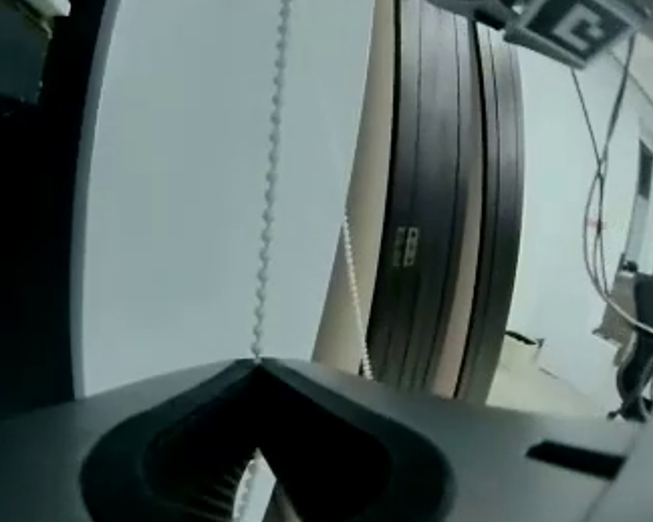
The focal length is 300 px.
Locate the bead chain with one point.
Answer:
(277,93)

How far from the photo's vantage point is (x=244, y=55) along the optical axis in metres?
0.222

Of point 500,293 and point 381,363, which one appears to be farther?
point 500,293

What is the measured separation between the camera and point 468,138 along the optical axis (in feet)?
1.812

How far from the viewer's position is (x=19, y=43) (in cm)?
10.5

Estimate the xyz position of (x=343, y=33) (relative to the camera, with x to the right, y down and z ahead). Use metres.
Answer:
(0.028, -0.223, 0.256)

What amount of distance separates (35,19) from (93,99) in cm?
8.1

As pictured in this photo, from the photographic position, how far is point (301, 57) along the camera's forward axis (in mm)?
246

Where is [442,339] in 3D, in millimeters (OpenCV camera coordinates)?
(227, 155, 605)

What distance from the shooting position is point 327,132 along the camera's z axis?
0.281 metres

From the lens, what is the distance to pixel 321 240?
314mm

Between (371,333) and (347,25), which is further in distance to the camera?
(371,333)

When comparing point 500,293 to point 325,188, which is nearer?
point 325,188

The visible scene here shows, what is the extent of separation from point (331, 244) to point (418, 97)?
258mm

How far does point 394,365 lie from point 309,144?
15.32 inches

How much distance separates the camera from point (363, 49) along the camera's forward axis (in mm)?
270

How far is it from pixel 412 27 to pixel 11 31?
461mm

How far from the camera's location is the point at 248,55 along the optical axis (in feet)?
0.735
